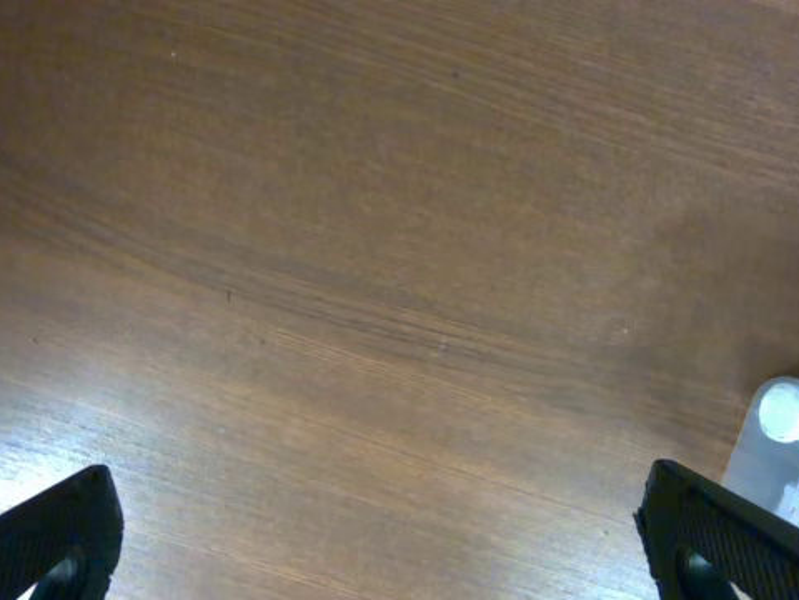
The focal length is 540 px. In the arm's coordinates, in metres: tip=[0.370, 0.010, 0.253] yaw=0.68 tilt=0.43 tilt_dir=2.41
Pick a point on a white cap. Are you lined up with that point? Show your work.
White cap: at (789, 414)
Spot straight below the gripper: (414, 338)
Gap right in the picture ~ 0.220 m
Gap up in the picture ~ -0.038 m
Picture right, in the arm's axes = (cos(yaw), sin(yaw)) = (cos(0.68), sin(0.68)) = (0.778, 0.629)
Picture up, in the arm's axes = (-sin(yaw), cos(yaw)) = (-0.629, 0.778)
Move = gap right * picture right + gap up * picture up = 0.220 * (0.778, 0.629) + (-0.038) * (-0.629, 0.778) = (0.195, 0.109) m
New position = tip + move = (0.370, 0.010) + (0.195, 0.109) = (0.565, 0.119) m
Distance to move = sqrt(0.195**2 + 0.109**2) = 0.223 m
Lined up (within 0.02 m)? 0.223 >= 0.02, so no
